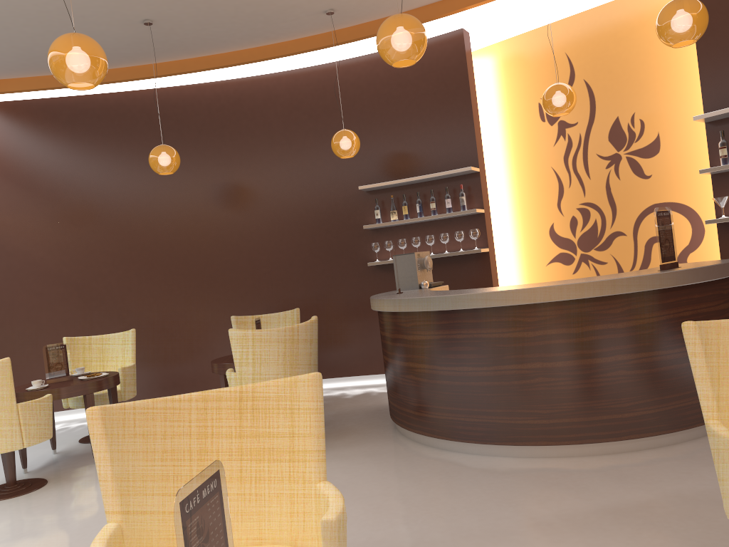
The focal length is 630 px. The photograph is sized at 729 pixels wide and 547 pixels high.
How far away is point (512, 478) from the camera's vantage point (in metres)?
3.74

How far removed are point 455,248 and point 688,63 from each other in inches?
114

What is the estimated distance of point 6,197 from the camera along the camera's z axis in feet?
24.3

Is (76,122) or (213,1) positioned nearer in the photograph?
(213,1)

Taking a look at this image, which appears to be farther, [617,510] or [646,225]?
[646,225]

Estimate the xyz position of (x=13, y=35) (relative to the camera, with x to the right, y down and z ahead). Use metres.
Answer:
(-3.41, -2.31, 6.13)

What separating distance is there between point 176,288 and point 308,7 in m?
3.56

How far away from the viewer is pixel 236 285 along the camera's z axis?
7.61m

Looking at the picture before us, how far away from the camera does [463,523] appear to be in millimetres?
3191

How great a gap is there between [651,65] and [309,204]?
3.94 metres

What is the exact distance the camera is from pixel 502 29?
7.22 m

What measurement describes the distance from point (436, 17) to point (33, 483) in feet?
18.6

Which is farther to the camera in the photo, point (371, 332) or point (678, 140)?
point (371, 332)

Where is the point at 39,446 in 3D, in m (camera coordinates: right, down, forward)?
(-3.16, 1.68, 6.13)

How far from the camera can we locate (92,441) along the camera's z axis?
6.23ft

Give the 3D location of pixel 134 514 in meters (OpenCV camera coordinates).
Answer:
(-0.70, 0.74, 1.94)

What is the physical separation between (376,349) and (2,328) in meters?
4.38

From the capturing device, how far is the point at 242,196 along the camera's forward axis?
7.60 metres

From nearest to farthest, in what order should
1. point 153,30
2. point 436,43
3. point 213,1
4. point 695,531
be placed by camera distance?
point 695,531, point 213,1, point 153,30, point 436,43

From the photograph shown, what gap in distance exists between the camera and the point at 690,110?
616 centimetres

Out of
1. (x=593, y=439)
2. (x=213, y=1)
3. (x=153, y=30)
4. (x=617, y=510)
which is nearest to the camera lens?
(x=617, y=510)

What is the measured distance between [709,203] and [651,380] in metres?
2.99

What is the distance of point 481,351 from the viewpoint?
4.16 metres
